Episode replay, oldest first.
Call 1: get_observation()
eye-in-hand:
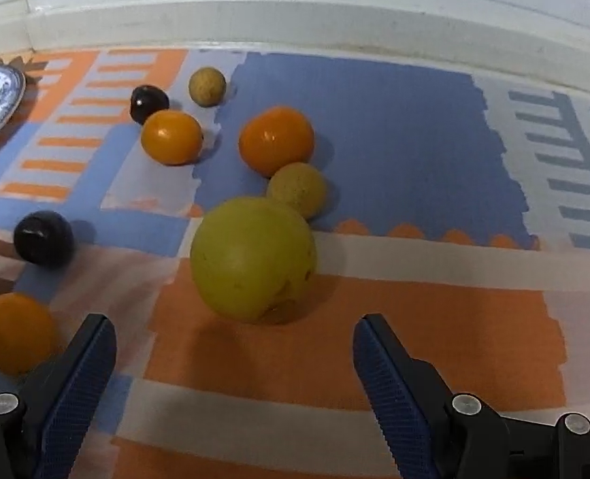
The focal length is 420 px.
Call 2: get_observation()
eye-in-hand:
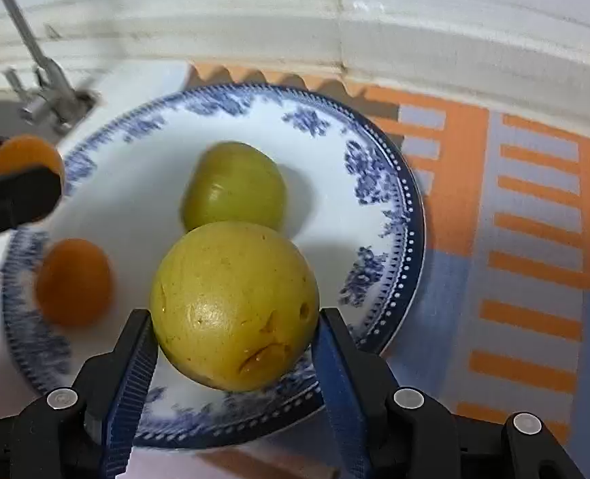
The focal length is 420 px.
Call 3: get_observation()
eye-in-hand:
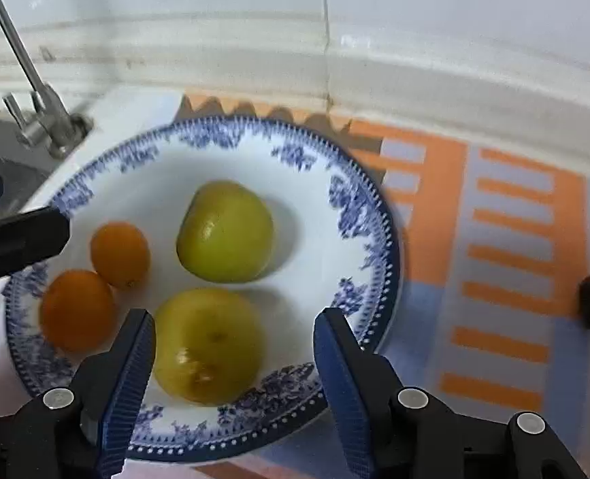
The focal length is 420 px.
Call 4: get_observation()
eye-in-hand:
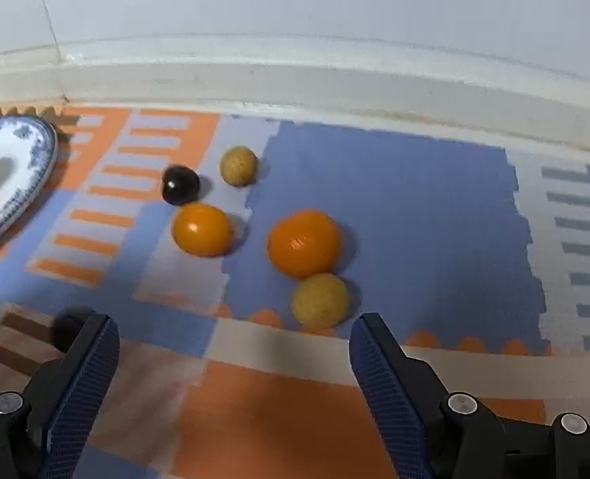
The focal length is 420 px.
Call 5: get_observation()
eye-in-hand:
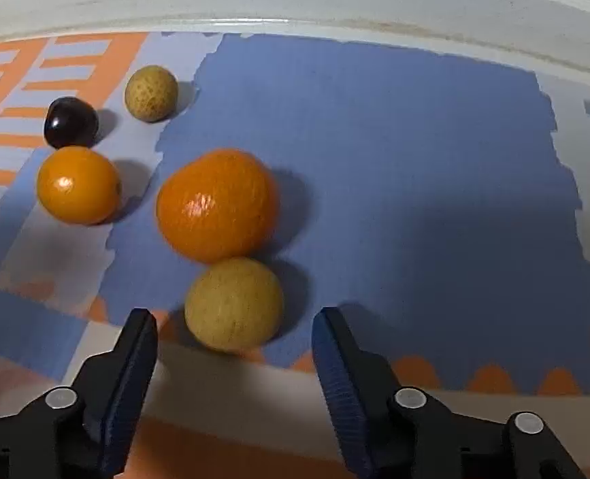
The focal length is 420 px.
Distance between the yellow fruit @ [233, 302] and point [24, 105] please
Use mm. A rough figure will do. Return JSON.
{"value_mm": 199}
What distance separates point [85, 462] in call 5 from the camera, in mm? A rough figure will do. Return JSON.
{"value_mm": 62}
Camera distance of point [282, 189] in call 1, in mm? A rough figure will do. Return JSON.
{"value_mm": 194}
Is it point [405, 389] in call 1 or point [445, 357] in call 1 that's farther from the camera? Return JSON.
{"value": "point [445, 357] in call 1"}
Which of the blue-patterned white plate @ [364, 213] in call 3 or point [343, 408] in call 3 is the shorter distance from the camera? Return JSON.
{"value": "point [343, 408] in call 3"}
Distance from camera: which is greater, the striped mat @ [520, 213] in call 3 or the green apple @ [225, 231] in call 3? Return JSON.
{"value": "striped mat"}
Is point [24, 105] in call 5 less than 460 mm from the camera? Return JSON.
{"value": true}
